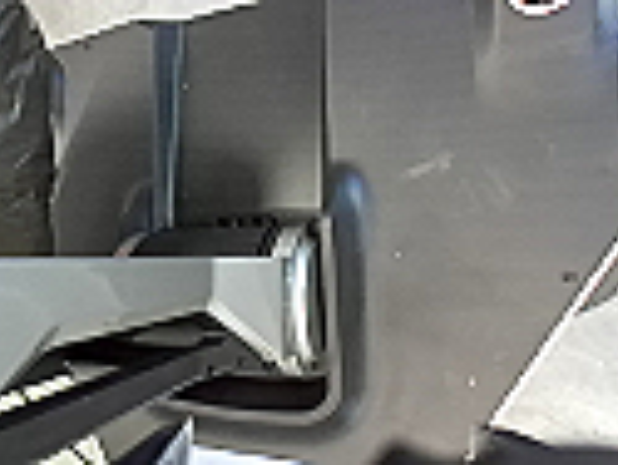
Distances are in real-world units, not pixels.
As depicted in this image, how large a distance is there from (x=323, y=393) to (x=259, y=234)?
0.156 metres

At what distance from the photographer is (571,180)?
359mm

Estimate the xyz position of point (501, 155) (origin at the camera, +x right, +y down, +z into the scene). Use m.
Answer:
(0.154, -0.062, 0.373)

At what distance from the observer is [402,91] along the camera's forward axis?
0.396 meters

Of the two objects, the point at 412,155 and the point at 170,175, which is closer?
the point at 412,155

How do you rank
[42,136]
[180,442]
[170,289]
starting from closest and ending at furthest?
[180,442]
[170,289]
[42,136]

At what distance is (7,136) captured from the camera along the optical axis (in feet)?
0.954

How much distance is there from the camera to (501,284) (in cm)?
36.5

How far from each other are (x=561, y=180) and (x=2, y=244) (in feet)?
1.383

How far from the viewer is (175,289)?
231 millimetres

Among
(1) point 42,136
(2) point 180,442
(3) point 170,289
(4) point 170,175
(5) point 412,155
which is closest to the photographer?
(2) point 180,442

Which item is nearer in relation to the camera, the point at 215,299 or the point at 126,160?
the point at 215,299

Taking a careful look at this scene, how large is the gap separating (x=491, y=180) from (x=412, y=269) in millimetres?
95

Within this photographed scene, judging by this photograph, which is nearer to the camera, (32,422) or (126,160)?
(32,422)

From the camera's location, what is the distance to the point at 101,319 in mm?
185

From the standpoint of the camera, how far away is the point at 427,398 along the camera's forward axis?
37.2 cm

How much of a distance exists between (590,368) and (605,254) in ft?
1.079

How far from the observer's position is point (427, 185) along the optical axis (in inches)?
15.13

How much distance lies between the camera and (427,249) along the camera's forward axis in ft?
1.243

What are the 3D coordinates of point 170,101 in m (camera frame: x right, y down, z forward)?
(-0.156, -0.148, 0.491)

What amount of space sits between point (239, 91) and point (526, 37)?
0.880ft

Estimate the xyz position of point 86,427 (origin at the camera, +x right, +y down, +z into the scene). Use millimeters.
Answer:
(-93, 82, 180)

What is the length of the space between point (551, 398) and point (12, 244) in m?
0.649
